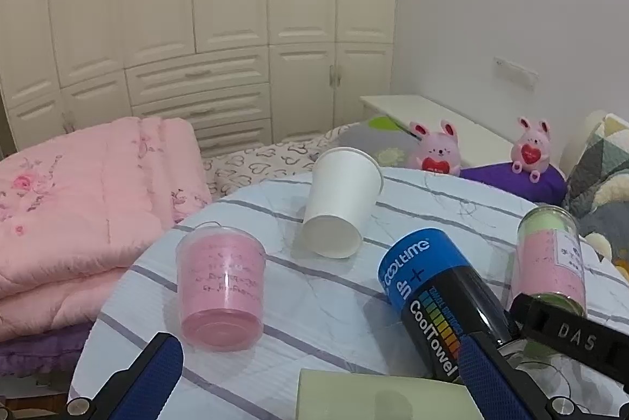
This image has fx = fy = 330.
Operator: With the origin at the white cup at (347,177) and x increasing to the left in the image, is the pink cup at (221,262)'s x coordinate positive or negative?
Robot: positive
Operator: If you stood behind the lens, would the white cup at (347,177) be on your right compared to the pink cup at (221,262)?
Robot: yes
